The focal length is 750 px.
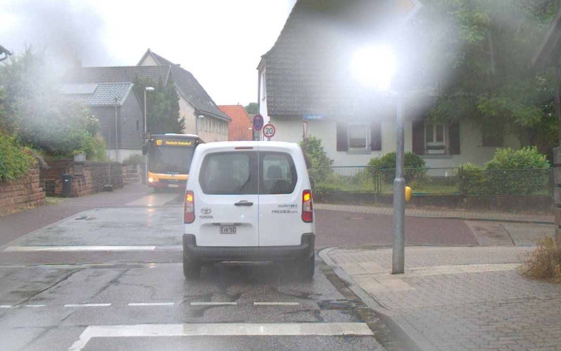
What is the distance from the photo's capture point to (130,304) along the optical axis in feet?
27.6

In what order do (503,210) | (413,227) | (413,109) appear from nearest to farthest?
(413,227)
(503,210)
(413,109)

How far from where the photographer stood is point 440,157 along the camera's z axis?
3466 centimetres

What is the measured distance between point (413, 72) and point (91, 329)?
2965cm

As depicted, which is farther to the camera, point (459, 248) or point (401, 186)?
point (401, 186)

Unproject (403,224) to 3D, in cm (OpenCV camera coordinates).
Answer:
(305, 116, 1861)

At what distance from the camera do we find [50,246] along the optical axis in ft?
45.7

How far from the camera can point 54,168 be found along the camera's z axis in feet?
111

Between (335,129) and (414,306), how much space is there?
26.6 metres

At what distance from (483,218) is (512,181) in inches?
99.2

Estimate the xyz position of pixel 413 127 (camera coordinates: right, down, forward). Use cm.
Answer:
(613, -211, 3450)

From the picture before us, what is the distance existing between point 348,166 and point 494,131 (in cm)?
663

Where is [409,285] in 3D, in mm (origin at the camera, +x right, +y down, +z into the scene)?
(1589, 1290, 9267)

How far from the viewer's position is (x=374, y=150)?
34426 mm

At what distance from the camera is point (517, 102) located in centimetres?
2808

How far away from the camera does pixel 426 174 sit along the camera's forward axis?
2914cm

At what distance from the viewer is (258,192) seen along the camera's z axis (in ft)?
31.8

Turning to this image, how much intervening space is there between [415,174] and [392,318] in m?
22.8

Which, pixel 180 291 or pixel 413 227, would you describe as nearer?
pixel 180 291

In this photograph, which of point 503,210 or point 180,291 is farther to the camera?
point 503,210

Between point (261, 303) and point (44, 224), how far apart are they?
10653 mm

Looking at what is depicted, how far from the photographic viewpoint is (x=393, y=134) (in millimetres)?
34460

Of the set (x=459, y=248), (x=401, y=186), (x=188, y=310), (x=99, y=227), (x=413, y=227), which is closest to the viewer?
(x=188, y=310)
